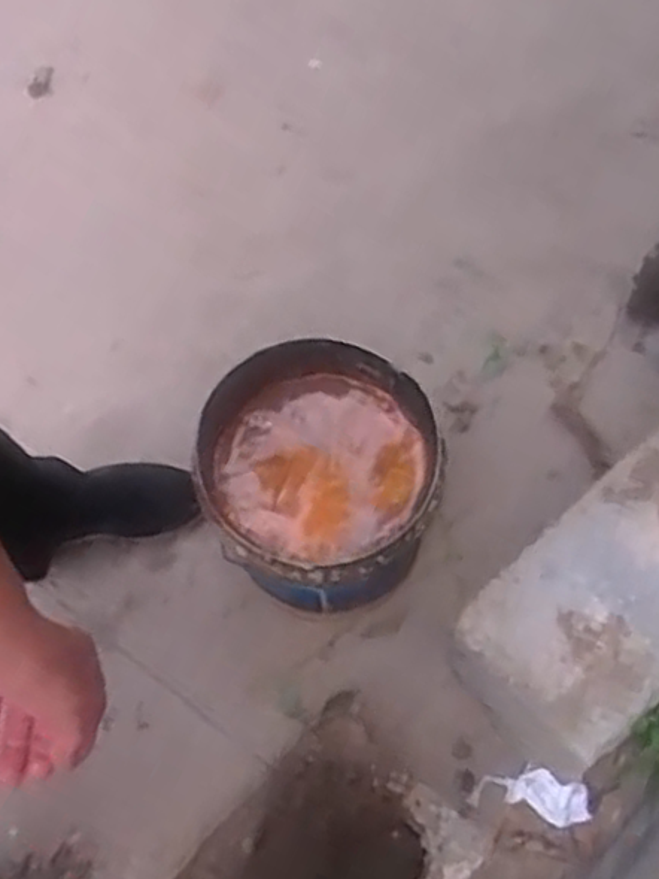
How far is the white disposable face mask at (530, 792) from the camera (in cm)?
107.6
